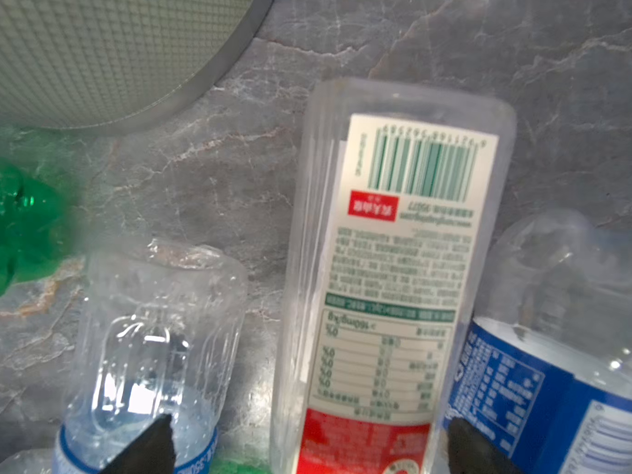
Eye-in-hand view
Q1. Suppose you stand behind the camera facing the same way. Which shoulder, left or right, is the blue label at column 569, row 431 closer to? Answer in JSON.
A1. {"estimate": "right"}

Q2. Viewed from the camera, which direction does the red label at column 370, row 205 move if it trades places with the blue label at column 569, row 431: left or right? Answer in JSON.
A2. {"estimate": "right"}

